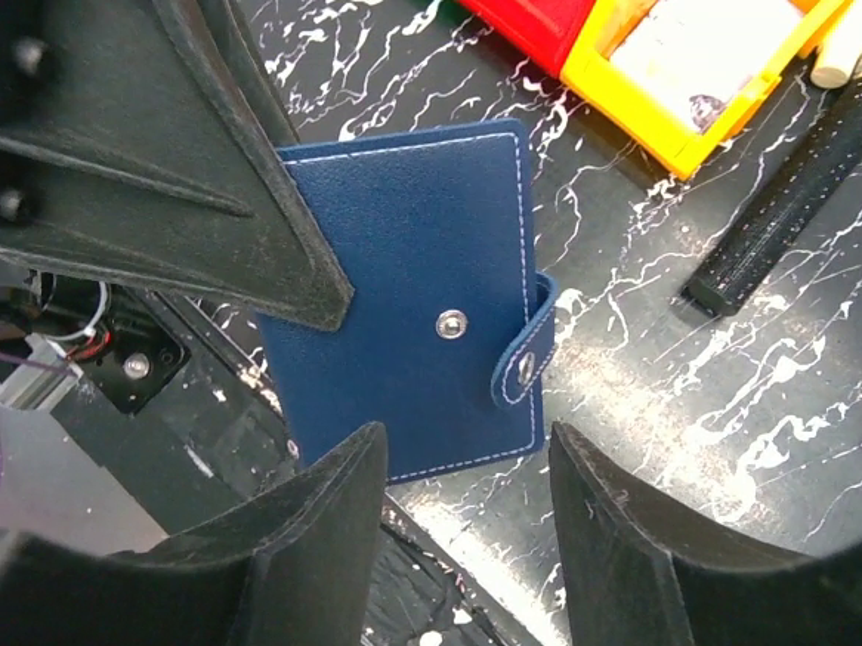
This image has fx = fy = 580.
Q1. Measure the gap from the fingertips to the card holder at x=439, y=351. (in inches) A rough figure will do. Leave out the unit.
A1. 1

